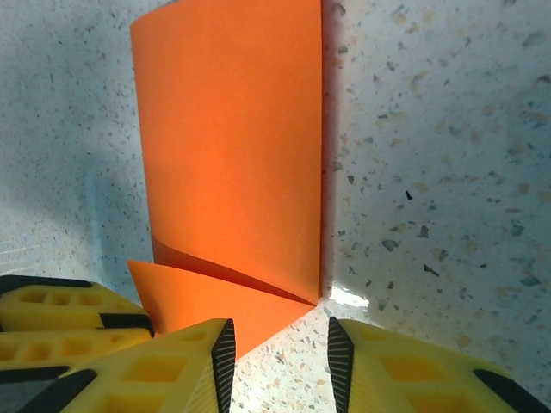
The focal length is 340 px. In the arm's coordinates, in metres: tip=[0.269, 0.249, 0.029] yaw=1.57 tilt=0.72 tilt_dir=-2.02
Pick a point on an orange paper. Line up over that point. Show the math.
Orange paper: pixel (228, 70)
Going straight down, the gripper lands at: (321, 307)
Gap right in the image: about -0.035 m
Gap up in the image: about 0.078 m
Image right, in the arm's axes = (cos(yaw), sin(yaw)) = (cos(1.57), sin(1.57)) = (0.001, 1.000)
Image up, in the arm's axes = (-sin(yaw), cos(yaw)) = (-1.000, 0.001)
Move = gap right * image right + gap up * image up = -0.035 * (0.001, 1.000) + 0.078 * (-1.000, 0.001) = (-0.078, -0.035) m
New position = tip + move = (0.269, 0.249) + (-0.078, -0.035) = (0.191, 0.214) m
Distance to move = sqrt((-0.078)^2 + (-0.035)^2) = 0.085 m
Already lined up (within 0.02 m)? 0.085 >= 0.02, so no
